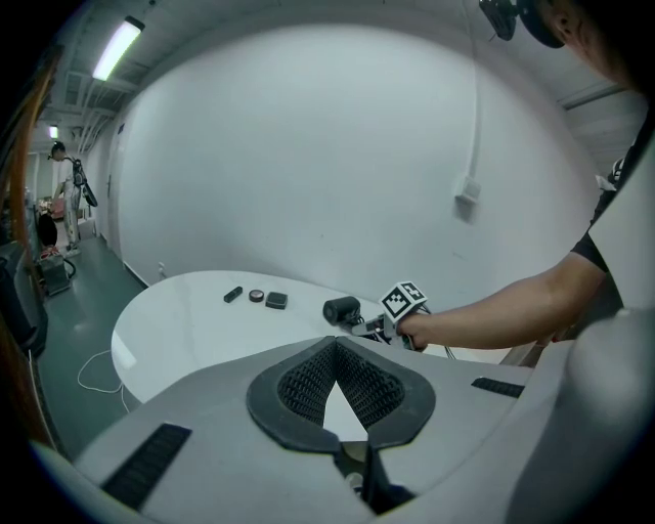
Compute the depth of the spot located at x=342, y=309 in camera coordinates. I need it in inches. Number only. 18
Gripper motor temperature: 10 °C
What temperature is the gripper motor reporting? 10 °C
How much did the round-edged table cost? Can't tell from the photo.
Does the spot at x=286, y=243 fall at a range of less than 60 inches from the camera? Yes.
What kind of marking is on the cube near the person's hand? It has a black and white pattern of squares, like a printed marker.
what's the real distance the spot located at x=342, y=309 to the spot at x=229, y=316
I need it in inches. Number only. 13
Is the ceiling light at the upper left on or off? It's on.
